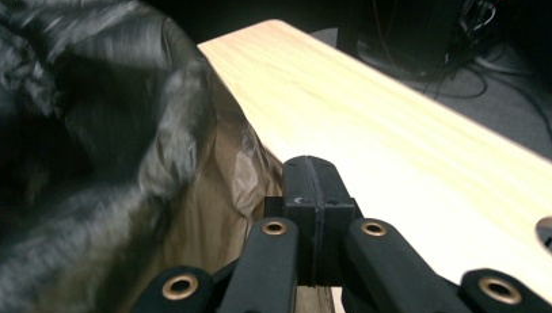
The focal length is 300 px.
(1) Which is the far one, point 472,41 or point 422,164?
Solution: point 472,41
(2) Which would the camera see as farther away: point 460,274 or point 426,138?
Solution: point 426,138
(3) From point 318,203, how far is point 429,106? (in inches) Digits only.
Solution: 14.6
(4) How much distance separates the camera from point 312,102? (in inches) Digits only.
Solution: 15.9
(5) What's the z-distance of point 429,106 from the camera? (in inches) Digits only.
Solution: 15.2
(6) please estimate depth for point 318,203
(in inches) Digits only.
Solution: 3.0
